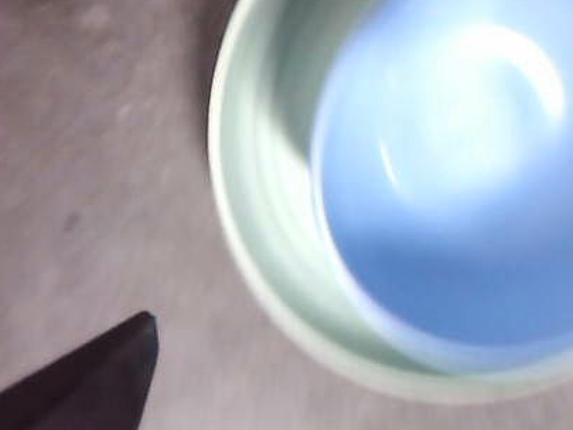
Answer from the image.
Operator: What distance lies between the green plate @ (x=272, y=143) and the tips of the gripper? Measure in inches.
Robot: about 4 inches
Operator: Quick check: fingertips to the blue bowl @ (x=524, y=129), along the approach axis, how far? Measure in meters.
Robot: about 0.12 meters
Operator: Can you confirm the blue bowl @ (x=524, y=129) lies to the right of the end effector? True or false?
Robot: true
